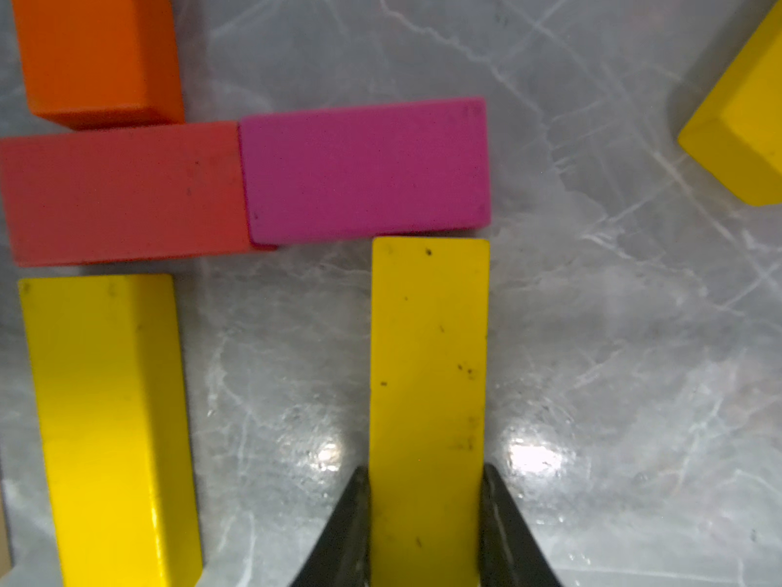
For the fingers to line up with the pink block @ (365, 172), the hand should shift 1.6cm to the left.
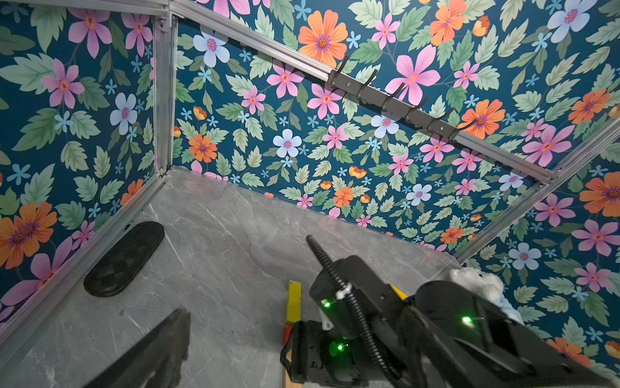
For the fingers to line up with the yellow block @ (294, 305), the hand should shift 1.2cm to the left.
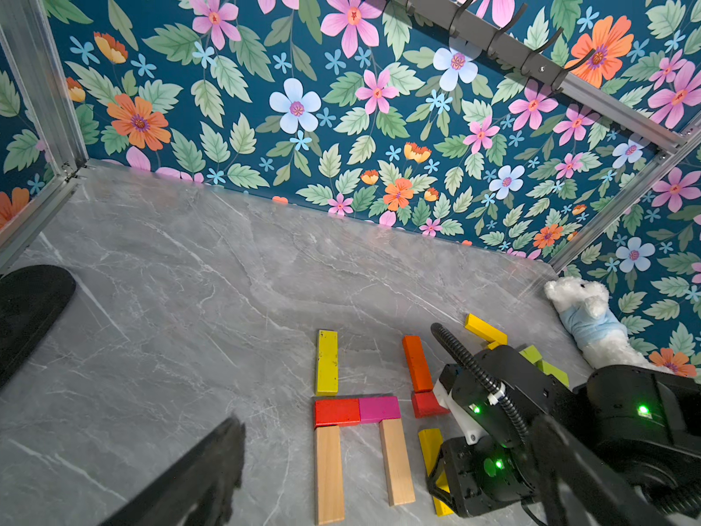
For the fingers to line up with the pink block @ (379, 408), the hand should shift 1.9cm to the left.
